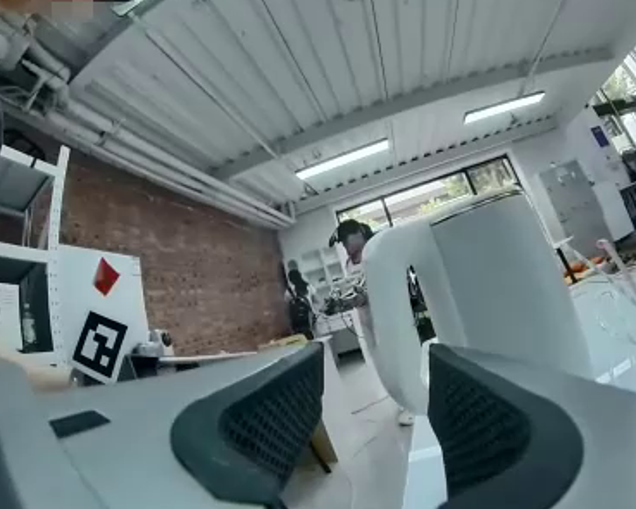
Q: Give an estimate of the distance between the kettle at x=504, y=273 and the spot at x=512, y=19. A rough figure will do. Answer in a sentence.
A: Taking depth into account, the kettle at x=504, y=273 and the spot at x=512, y=19 are 3.0 meters apart.
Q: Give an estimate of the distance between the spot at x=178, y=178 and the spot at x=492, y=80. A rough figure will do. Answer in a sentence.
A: Taking depth into account, the spot at x=178, y=178 and the spot at x=492, y=80 are 3.6 meters apart.
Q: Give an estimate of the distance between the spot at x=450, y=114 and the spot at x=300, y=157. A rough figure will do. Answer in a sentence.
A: Taking depth into account, the spot at x=450, y=114 and the spot at x=300, y=157 are 2.2 meters apart.
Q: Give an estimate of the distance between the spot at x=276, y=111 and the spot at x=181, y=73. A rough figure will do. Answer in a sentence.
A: Taking depth into account, the spot at x=276, y=111 and the spot at x=181, y=73 are 1.0 meters apart.
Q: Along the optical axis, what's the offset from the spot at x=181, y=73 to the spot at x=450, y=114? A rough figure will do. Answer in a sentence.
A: The spot at x=450, y=114 is farther from the camera than the spot at x=181, y=73 by 1.2 meters.
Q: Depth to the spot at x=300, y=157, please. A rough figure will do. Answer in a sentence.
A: The camera is separated from the spot at x=300, y=157 by 3.4 meters.
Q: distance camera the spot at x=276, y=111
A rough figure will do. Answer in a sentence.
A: The estimated depth of the spot at x=276, y=111 from the camera is 2.4 meters.
